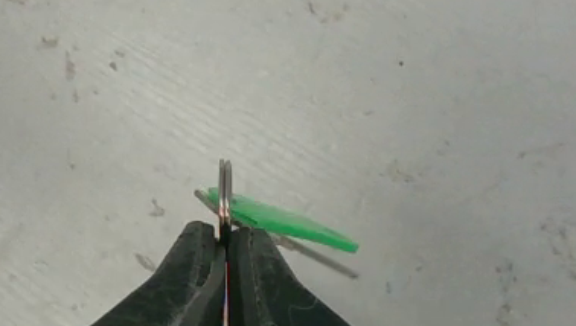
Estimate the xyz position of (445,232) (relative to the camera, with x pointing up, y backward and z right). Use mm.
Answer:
(-31, -299, 69)

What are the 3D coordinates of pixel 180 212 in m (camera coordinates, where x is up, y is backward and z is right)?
(-0.022, -0.297, -0.049)

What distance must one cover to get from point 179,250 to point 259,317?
0.108 feet

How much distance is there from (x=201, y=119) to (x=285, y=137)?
0.129 ft

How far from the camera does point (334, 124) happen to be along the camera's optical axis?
30.4 cm

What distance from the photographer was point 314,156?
30.2 cm

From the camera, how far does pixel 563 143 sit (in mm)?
306

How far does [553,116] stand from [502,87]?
26mm

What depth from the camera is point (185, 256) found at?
0.114m

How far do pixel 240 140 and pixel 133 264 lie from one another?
0.073 m

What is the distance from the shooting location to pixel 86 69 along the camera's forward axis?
0.998 feet

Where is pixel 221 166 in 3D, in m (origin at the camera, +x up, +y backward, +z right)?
(-0.002, -0.296, -0.030)

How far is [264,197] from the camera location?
299mm

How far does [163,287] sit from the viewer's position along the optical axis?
99 mm

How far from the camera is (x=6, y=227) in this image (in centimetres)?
29.3

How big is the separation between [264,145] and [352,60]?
0.187ft

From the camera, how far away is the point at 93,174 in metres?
0.298

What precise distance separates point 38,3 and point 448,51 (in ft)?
0.638
